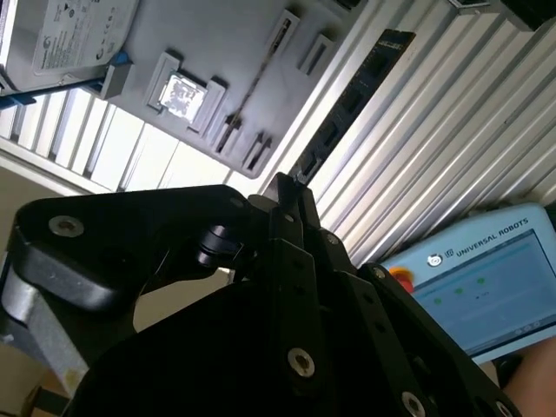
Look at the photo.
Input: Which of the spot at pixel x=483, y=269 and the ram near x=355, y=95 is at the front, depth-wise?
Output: The ram near x=355, y=95
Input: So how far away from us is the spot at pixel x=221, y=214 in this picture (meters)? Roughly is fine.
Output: About 0.10 m
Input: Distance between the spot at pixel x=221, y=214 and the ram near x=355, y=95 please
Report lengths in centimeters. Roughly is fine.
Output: About 8 cm
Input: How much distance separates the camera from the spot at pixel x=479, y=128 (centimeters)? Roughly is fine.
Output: About 35 cm
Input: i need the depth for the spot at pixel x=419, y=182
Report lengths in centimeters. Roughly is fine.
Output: About 38 cm
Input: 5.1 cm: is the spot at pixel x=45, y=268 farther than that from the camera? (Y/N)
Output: Y
